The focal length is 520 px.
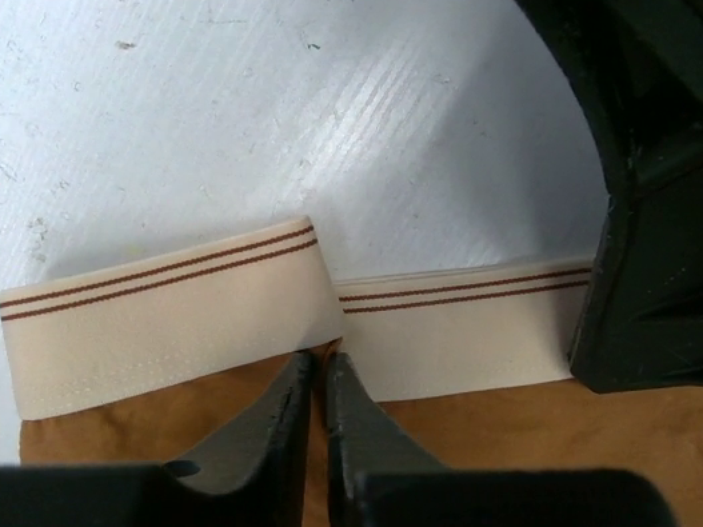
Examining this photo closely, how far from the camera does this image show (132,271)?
0.443 ft

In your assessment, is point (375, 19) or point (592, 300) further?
point (375, 19)

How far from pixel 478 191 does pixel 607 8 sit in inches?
3.33

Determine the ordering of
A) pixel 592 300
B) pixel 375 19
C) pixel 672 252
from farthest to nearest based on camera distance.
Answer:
pixel 375 19 > pixel 592 300 > pixel 672 252

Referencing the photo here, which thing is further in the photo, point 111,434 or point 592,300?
point 111,434

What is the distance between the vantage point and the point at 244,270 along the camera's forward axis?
0.455 ft

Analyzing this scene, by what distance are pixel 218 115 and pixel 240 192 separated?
23 mm

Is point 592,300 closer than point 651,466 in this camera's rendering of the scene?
Yes

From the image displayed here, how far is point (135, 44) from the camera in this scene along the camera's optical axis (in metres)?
0.15

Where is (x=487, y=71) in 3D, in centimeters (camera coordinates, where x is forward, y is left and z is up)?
(14.4, -3.8, 5.3)

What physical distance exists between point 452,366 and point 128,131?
116 mm

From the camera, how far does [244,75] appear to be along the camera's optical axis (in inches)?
5.77

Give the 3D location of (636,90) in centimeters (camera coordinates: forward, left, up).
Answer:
(7.2, -4.0, 2.4)

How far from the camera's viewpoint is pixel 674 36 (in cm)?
5.9

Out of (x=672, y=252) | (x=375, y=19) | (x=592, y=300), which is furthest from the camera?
(x=375, y=19)

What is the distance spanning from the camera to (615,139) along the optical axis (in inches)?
2.96

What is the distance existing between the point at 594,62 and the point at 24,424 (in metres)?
0.16

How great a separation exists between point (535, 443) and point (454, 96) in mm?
103

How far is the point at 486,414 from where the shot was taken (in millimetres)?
150

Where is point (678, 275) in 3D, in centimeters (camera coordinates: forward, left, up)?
(10.1, -6.4, -0.2)

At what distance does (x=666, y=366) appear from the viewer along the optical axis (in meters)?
0.12

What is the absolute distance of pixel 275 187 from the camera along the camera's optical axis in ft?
0.49

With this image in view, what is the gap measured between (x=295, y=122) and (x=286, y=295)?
0.05 meters
